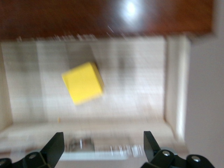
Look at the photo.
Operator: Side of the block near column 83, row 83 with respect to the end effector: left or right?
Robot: Left.
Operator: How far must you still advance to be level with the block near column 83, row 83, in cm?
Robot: Approximately 7.5 centimeters.
